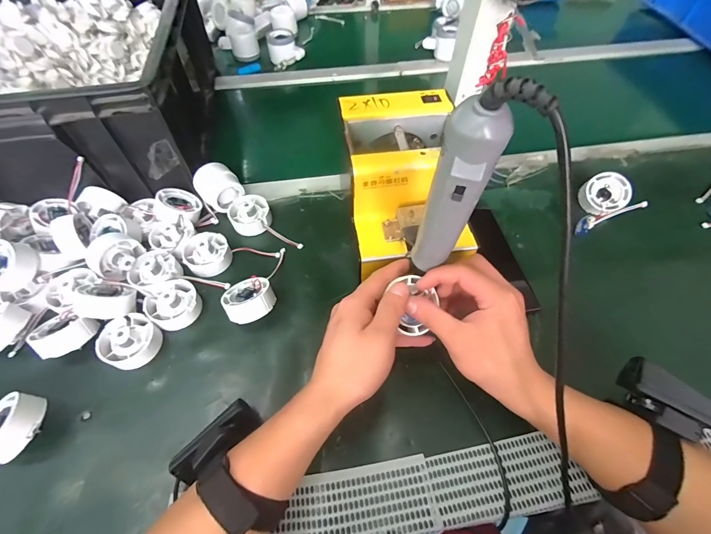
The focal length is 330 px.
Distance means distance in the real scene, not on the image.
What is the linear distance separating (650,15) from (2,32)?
140.4 cm

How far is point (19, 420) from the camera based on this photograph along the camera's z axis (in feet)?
0.940

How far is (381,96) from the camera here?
36.7 centimetres

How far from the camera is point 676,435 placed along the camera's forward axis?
0.828ft

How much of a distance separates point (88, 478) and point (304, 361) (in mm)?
211

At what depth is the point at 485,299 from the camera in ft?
0.891

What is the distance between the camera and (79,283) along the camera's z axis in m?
0.385

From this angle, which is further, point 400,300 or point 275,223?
point 275,223

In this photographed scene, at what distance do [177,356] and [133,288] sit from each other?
3.84 inches

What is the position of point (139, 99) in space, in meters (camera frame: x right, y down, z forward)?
(-0.235, -0.182, 0.362)

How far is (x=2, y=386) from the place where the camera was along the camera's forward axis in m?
0.348

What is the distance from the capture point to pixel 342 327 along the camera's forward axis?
26.5 centimetres

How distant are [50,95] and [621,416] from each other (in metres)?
0.606

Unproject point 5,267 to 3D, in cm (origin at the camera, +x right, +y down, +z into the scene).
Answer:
(-38.5, 0.1, 36.5)

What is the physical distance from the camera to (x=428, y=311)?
0.938ft

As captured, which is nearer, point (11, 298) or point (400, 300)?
point (400, 300)

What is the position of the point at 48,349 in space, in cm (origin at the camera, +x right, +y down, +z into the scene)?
(-31.1, 8.3, 33.7)

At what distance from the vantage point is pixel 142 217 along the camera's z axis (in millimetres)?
441

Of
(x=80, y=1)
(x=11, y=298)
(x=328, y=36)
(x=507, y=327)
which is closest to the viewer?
(x=507, y=327)

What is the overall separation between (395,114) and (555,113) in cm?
24.3

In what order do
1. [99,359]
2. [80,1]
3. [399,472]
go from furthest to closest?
[80,1], [99,359], [399,472]

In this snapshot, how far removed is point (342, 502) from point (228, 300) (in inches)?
8.79
